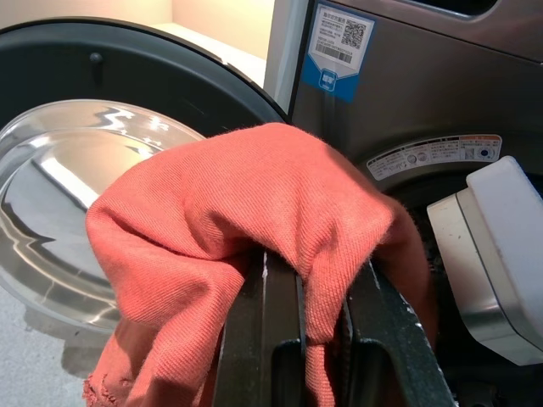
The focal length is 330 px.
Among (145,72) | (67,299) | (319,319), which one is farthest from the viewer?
(67,299)

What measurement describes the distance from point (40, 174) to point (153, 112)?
0.377ft

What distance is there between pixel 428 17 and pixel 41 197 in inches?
14.29

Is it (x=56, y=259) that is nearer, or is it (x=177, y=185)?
(x=177, y=185)

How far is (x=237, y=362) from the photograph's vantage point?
6.6cm

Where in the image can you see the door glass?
(76, 194)

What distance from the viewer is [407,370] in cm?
6.2

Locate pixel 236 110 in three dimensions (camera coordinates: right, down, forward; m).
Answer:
(-0.029, -0.083, 0.289)

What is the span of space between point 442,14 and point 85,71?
27.9 cm

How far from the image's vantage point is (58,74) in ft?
0.861

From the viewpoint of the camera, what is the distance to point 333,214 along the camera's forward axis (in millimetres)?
85

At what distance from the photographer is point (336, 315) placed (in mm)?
81

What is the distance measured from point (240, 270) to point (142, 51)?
9.10 inches

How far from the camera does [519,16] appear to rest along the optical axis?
22.3 centimetres

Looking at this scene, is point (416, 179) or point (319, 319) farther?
point (416, 179)

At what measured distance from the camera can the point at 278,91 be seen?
0.343 meters

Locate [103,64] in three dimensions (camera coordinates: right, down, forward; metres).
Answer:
(-0.130, -0.111, 0.259)

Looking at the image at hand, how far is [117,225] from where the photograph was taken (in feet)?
0.332
